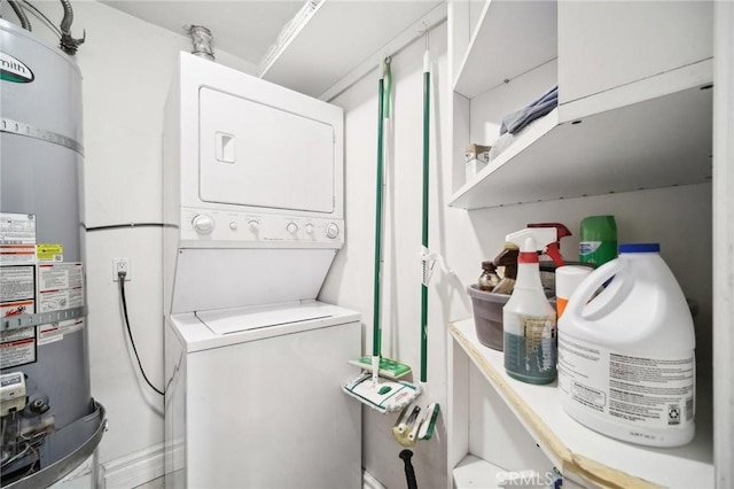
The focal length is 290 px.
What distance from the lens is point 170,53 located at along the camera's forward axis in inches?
75.9

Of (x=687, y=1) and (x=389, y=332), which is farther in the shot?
(x=389, y=332)

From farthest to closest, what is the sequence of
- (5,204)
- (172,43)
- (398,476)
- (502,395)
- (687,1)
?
(172,43) > (398,476) > (5,204) > (502,395) > (687,1)

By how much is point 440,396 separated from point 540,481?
48 cm

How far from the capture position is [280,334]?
4.47 feet

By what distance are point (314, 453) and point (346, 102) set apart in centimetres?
207

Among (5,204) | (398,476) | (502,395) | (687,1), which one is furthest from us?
(398,476)

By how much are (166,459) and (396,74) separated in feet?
8.57

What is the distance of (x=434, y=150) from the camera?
4.66ft

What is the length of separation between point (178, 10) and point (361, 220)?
5.59 feet

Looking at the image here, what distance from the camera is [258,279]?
67.2 inches

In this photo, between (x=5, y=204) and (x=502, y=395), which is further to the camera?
(x=5, y=204)

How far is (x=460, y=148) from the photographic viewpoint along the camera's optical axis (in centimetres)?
114

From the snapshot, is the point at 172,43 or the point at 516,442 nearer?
the point at 516,442

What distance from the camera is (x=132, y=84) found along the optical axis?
1802 mm

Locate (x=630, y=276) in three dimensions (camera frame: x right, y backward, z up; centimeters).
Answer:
(42, -46, -5)

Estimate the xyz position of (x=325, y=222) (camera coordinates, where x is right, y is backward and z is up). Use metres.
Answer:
(-0.26, -1.79, 0.14)

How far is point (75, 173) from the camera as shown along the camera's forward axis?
4.20 ft

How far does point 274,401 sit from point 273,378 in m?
0.11

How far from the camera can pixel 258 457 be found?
1.28m

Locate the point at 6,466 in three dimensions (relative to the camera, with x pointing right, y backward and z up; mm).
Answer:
(-1312, -1046, -807)

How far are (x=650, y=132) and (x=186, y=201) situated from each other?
1.55 m

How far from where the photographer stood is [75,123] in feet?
4.22
